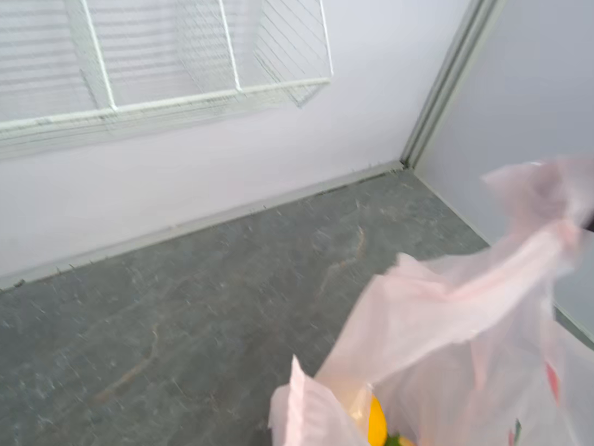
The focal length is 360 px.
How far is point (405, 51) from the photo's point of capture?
2.200ft

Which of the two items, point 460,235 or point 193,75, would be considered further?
point 460,235

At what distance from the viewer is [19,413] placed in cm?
38.0

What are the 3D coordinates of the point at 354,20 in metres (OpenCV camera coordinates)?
(0.081, -0.280, 0.569)

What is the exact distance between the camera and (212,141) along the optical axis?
21.93 inches

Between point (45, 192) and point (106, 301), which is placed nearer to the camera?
point (45, 192)

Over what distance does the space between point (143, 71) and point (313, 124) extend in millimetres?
305

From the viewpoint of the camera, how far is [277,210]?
0.683 metres

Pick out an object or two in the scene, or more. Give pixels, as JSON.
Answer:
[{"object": "yellow fruit", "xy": [376, 420]}]

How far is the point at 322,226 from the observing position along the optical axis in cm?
67.9

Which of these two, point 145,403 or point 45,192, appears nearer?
point 145,403

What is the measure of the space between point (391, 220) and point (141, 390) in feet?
1.682

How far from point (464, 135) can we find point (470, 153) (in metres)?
0.035

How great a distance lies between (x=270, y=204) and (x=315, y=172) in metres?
0.117

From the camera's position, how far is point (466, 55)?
0.721 metres

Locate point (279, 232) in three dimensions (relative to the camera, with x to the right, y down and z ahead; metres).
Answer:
(-0.035, 0.017, 0.647)

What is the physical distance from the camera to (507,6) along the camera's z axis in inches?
25.92

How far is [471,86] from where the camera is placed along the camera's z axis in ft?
2.399
